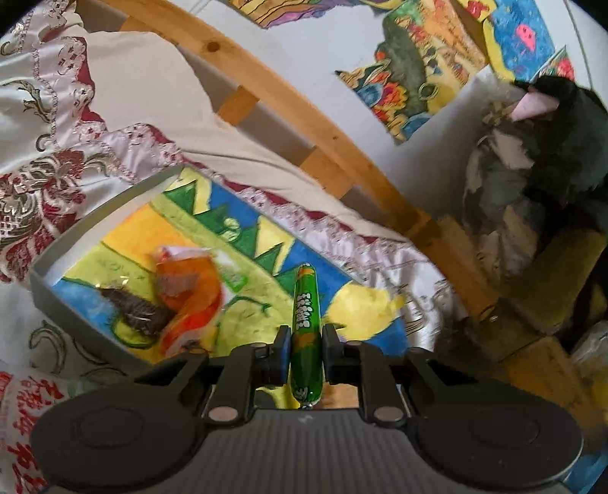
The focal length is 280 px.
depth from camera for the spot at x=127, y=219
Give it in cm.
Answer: 22.3 centimetres, roughly.
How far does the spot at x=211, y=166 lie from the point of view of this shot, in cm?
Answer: Around 35.6 centimetres.
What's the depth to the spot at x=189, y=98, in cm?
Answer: It's roughly 34.2 centimetres from the lens.
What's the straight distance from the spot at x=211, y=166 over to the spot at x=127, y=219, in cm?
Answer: Roughly 16.6 centimetres in a straight line.
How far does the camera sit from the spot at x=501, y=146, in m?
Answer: Somewhere near 0.466 metres.
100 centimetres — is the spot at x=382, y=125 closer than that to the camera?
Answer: yes
